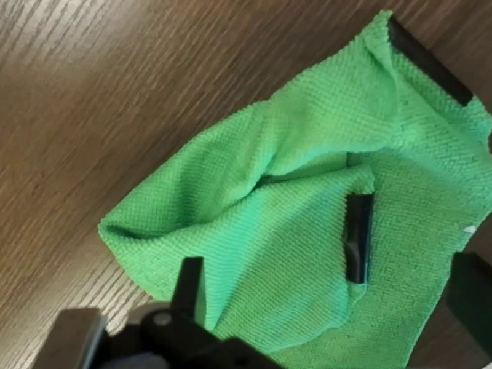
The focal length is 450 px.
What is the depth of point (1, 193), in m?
0.241
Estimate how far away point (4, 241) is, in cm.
25.3
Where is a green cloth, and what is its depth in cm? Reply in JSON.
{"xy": [360, 131], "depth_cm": 17.8}
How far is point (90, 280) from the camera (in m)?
0.261
